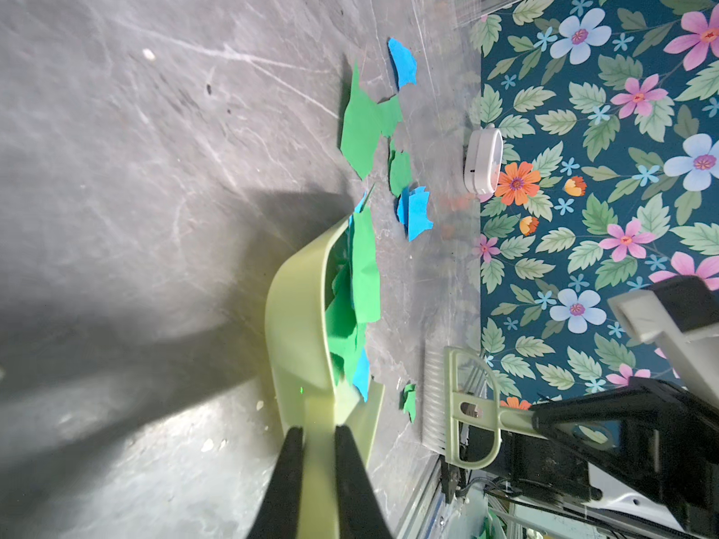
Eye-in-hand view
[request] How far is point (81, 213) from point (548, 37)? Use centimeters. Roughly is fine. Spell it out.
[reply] eighty-six centimetres
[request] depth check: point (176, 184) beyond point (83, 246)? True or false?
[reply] true
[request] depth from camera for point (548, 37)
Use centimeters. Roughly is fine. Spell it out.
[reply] sixty-seven centimetres
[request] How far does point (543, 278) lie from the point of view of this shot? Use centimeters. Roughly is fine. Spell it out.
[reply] seventy-one centimetres
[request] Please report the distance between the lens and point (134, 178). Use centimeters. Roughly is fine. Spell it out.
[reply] nine centimetres
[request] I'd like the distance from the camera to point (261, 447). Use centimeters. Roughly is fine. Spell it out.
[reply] thirteen centimetres
